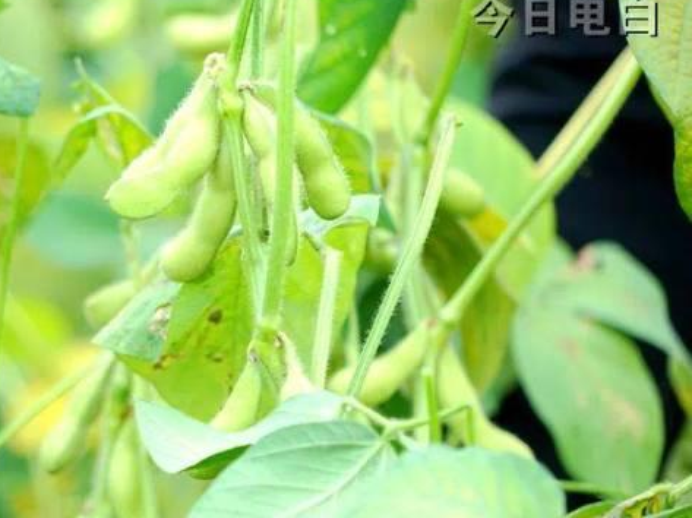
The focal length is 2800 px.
Question: Compute the real length of the green stalk at (405, 255). A rough figure will do.
Answer: 8 centimeters

Question: The large green leaf at (223, 316) and the green stalk at (405, 255): distance? A rough figure will do.
Answer: 8 centimeters

Question: So how long's the young pod at (171, 155)? A rough figure will do.
Answer: 5 centimeters

